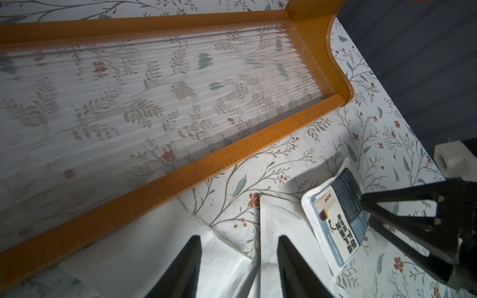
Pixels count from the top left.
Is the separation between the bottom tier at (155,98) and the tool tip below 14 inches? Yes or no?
Yes
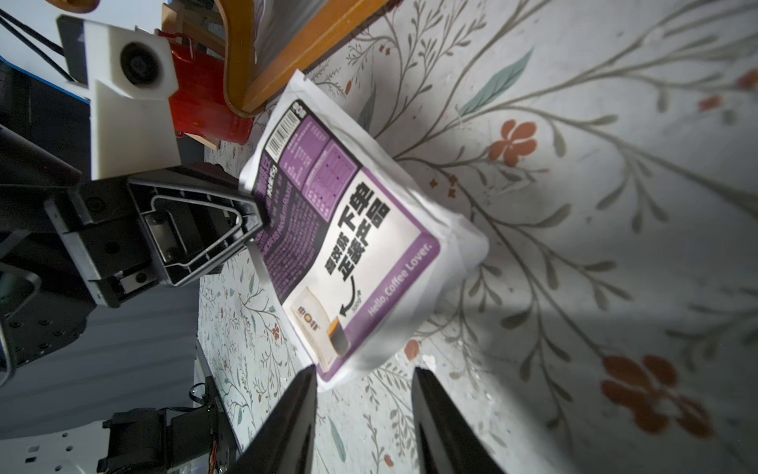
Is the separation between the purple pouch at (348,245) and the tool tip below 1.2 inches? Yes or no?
No
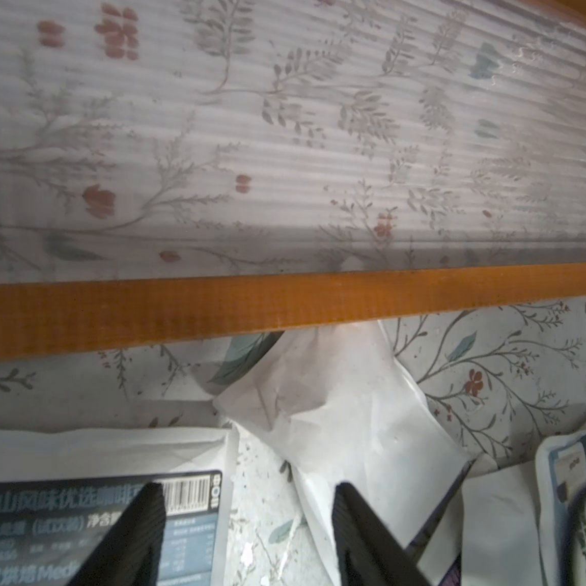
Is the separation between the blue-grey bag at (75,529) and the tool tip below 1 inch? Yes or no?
No
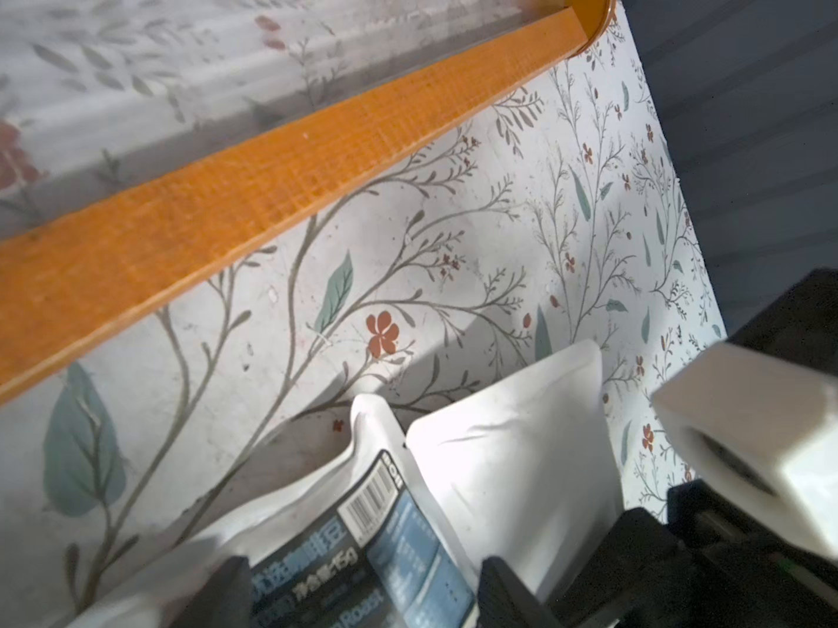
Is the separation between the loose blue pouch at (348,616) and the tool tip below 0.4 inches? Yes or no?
No
